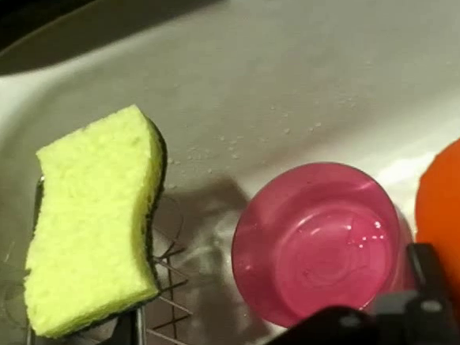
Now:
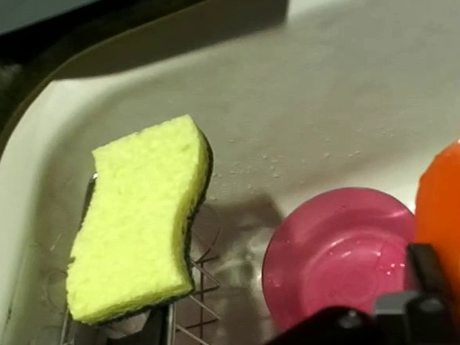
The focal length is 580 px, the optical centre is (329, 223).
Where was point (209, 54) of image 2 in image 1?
[150, 36]
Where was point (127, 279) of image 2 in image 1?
[89, 289]
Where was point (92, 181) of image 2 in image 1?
[39, 186]
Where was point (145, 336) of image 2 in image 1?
[115, 344]
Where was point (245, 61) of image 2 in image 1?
[190, 41]
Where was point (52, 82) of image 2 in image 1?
out of view
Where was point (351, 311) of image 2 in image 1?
on the gripper
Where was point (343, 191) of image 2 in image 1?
[308, 167]
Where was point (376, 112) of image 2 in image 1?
[333, 83]
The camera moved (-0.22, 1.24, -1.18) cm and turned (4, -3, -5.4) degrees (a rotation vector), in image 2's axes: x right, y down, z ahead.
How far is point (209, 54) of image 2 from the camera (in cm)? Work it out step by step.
In image 1: (150, 36)
Lens distortion: small
Corrected for the turn = (150, 36) rotated by (-4, 3, 5.4) degrees = (202, 68)
Disparity in y = 68 - 54 = 14 px
Pixels from centre = 68 - 223 = -155 px
Depth = (focal length * move down - pixels from centre * move ahead) / disparity = (580 * 1.24 - (-155) * (-1.18)) / 14 = (719.2 - 182.9) / 14 = 536.3 / 14 = 38.3 cm
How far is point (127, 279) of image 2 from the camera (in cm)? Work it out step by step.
In image 1: (89, 289)
Lens distortion: small
Corrected for the turn = (89, 289) rotated by (-4, 3, 5.4) degrees = (115, 307)
Disparity in y = 307 - 279 = 28 px
Pixels from centre = 307 - 223 = 84 px
Depth = (focal length * move down - pixels from centre * move ahead) / disparity = (580 * 1.24 - 84 * (-1.18)) / 28 = (719.2 - (-99.12)) / 28 = 818.32 / 28 = 29.2 cm
